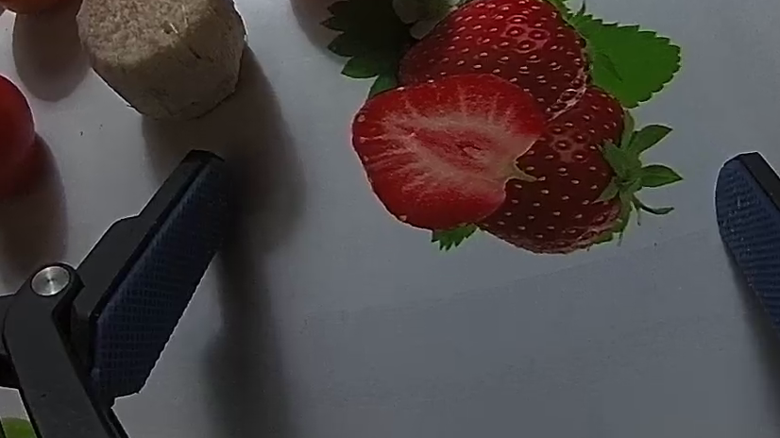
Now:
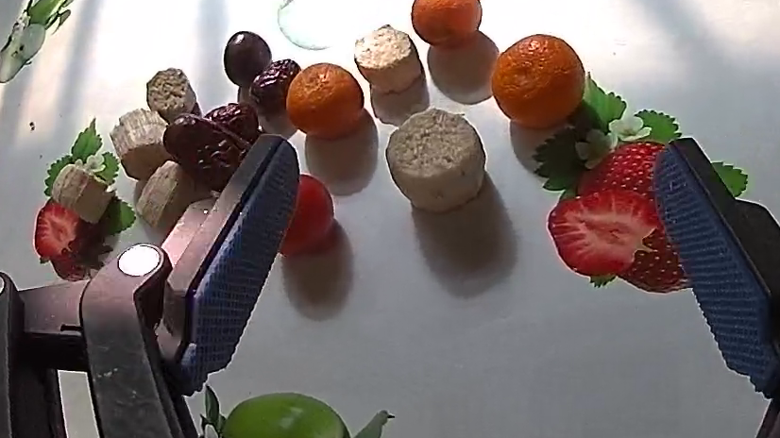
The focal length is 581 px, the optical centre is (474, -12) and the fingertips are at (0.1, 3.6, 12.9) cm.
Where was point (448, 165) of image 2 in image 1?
[165, 38]
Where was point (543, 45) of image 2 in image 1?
out of view
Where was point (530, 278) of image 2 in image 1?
[325, 236]
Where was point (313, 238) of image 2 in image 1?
[5, 171]
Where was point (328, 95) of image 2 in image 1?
out of view
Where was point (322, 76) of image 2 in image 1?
out of view
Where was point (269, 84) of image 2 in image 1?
out of view
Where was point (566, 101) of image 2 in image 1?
out of view
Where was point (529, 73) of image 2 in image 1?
out of view
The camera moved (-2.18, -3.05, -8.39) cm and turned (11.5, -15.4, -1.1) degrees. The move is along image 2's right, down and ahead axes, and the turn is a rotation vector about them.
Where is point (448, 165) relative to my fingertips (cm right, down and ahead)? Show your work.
In image 1: (165, 38)
Lens distortion: too large to triangulate
Depth ≈ 18.9 cm
Right of the camera ≈ -0.9 cm
Down from the camera ≈ 6.0 cm
From the fingertips = (right, down, depth) - fingertips = (-0.9, 6.0, 18.9) - (0.1, 3.6, 12.9) = (-1.0, 2.4, 6.0) cm
Is that point where the fingertips would close? no
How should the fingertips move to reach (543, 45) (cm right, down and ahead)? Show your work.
In image 1: out of view, so can't triangulate
Depth ≈ 21.5 cm
Right of the camera = (x - centre x) * depth / focal length = (543 - 474) * 21.5 / 581 = 2.6 cm
Down from the camera = (y - centre y) * depth / focal length = (45 - (-12)) * 21.5 / 581 = 2.1 cm
From the fingertips = (right, down, depth) - fingertips = (2.6, 2.1, 21.5) - (0.1, 3.6, 12.9) = (2.5, -1.5, 8.6) cm
Is that point where the fingertips would close? no
